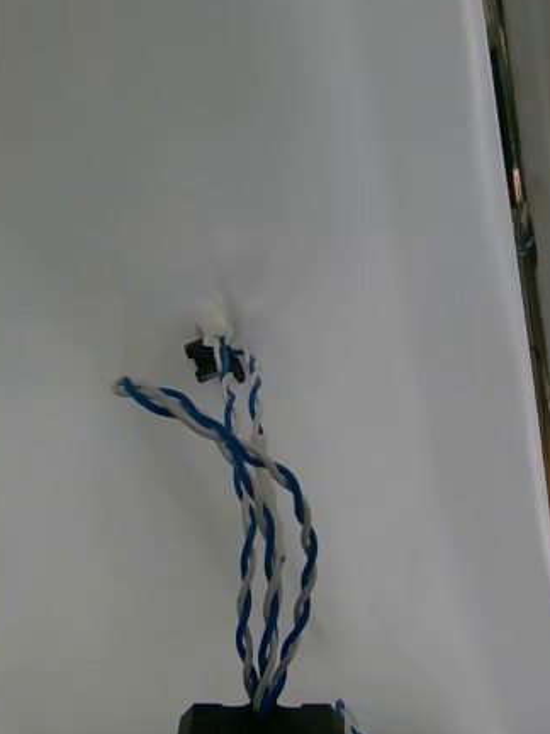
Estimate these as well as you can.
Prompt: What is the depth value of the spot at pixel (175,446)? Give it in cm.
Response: 15.6 cm

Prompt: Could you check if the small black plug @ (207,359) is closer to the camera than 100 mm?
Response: No

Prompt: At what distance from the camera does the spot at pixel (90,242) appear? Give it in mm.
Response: 145 mm

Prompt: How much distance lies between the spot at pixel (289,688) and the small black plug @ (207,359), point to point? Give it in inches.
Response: 3.6 in

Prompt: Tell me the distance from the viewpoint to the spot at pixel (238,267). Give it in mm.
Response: 145 mm

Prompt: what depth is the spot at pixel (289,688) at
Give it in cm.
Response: 17.1 cm

